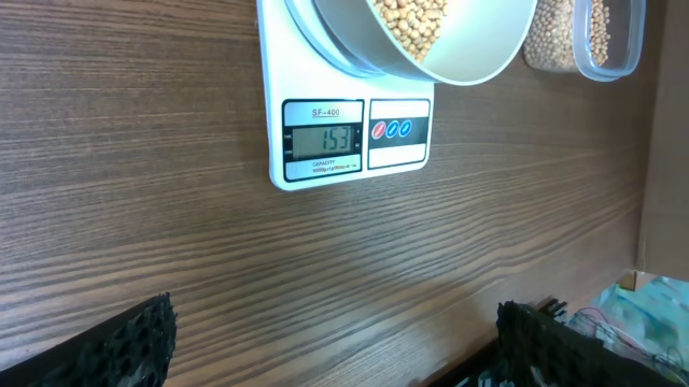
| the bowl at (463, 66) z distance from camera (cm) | 22.5 |
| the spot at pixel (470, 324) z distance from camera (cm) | 41.9 |
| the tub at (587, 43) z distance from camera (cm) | 34.6 |
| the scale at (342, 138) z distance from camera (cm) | 25.5 |
